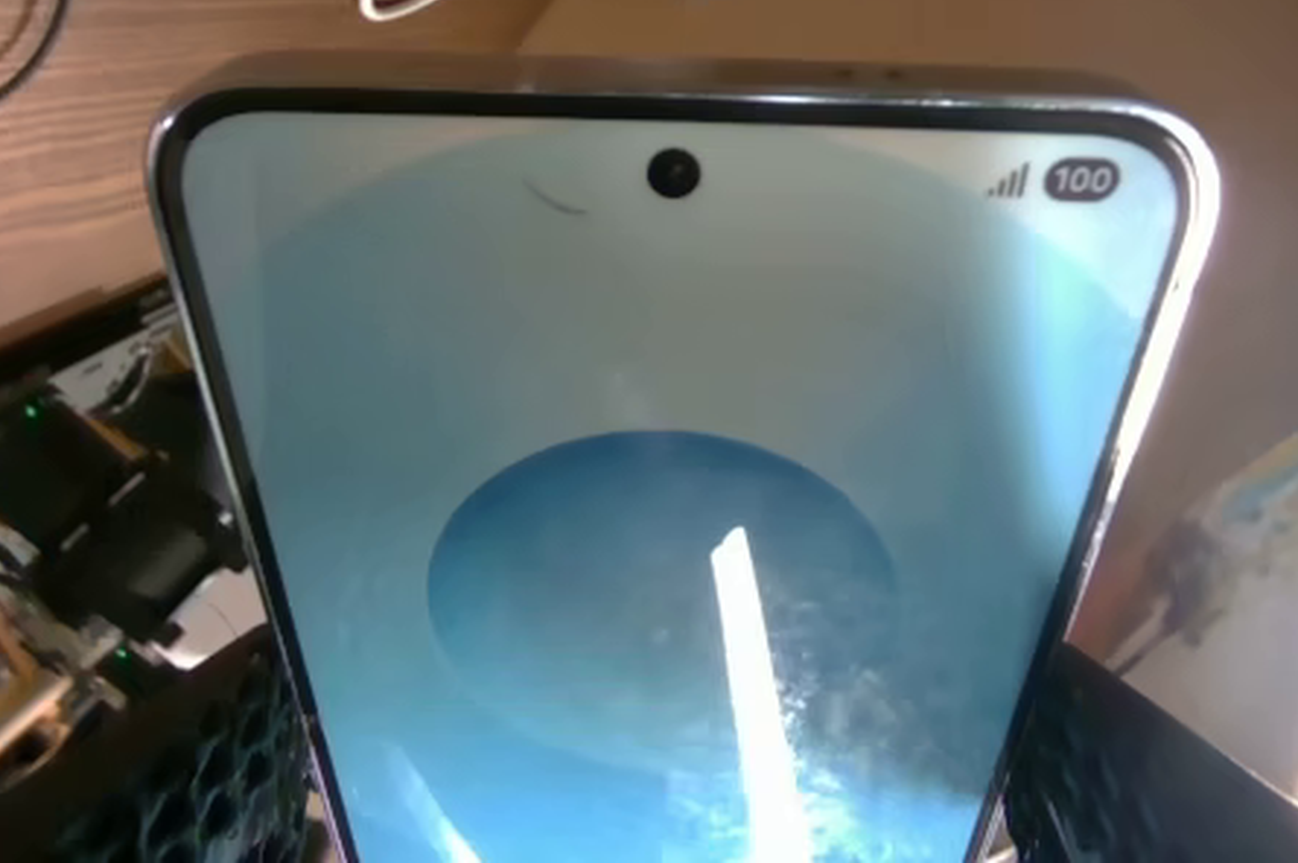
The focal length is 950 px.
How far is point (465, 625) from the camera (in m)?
0.08
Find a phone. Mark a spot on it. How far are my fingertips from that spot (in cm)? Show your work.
Where the fingertips would meet: at (654, 675), depth ≈ 9.5 cm
Phone: at (684, 336), depth ≈ 6.7 cm
Ahead = object depth − fingertip depth = 6.7 − 9.5 = -2.8 cm
Right of the fingertips ≈ 0.2 cm
Down from the fingertips ≈ -3.4 cm
Straight-line distance = √(ahead² + right² + down²) = √((-2.8)² + 0.2² + (-3.4)²) = 4.4 cm
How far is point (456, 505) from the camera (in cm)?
7.5
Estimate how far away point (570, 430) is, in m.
0.07
